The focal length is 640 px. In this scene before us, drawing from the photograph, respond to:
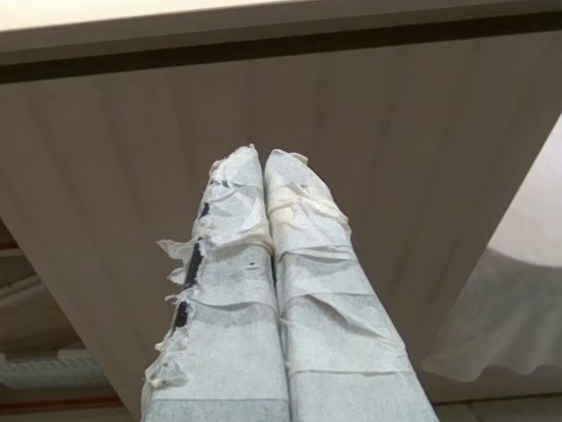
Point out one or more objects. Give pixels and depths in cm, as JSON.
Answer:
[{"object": "white basket", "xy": [21, 353], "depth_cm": 92.8}]

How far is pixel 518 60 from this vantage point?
406 millimetres

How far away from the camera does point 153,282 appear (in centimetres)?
59.9

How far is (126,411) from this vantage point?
1.018 meters

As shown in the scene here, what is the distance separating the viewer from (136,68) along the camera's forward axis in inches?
14.45

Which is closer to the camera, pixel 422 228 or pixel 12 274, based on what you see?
pixel 422 228

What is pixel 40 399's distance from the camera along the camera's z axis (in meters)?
1.024

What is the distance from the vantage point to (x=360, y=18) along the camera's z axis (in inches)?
14.60

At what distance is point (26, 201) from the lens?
46.1 centimetres

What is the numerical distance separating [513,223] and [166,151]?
49.2cm

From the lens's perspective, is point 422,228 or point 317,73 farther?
point 422,228

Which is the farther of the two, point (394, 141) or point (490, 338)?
point (490, 338)

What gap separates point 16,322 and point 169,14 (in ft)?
2.179

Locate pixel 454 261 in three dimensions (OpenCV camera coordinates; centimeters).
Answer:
(16.4, 4.8, 64.4)

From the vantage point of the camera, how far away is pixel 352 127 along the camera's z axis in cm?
44.1

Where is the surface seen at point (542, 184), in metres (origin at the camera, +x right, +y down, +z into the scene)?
(0.309, -0.032, 0.811)

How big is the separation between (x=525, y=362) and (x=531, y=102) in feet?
1.860

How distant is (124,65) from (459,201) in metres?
0.304
